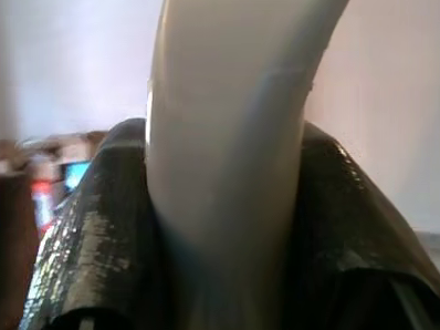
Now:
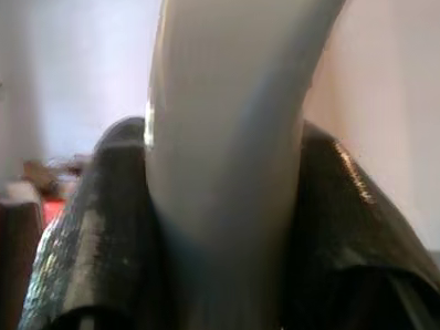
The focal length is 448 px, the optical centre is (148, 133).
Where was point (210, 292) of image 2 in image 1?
on the gripper
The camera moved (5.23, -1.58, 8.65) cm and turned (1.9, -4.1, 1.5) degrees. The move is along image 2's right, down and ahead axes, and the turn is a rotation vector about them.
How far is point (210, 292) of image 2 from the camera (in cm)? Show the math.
In image 1: it moves with the camera, so can't triangulate
Estimated depth ≈ 6.4 cm
